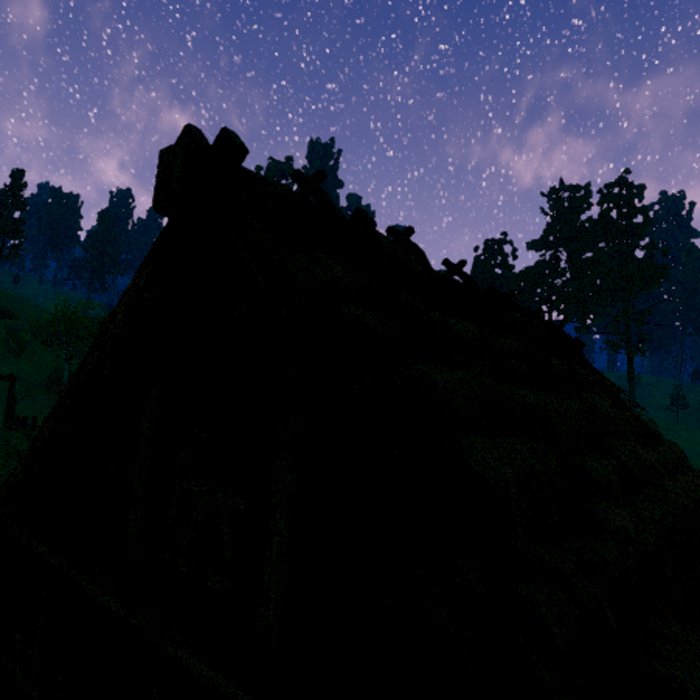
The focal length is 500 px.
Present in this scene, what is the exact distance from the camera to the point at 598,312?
71.9 metres

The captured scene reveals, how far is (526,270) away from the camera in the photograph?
68.1 m

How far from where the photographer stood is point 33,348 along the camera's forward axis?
57.9 meters

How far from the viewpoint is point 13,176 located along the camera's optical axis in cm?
6287

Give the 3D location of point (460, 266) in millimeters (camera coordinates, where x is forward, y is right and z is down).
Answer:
(8363, 1788, -1382)

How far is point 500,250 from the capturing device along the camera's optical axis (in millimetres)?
75227

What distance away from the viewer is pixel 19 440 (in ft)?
102

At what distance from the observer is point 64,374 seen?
48.0 m

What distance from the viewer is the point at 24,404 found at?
43.9 meters

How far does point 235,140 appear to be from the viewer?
14.1 feet

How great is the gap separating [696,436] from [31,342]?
93.1 metres

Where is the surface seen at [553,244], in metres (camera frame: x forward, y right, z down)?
(73.11, 28.52, -14.97)

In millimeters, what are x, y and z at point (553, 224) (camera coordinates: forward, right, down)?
(72273, 28191, -17620)
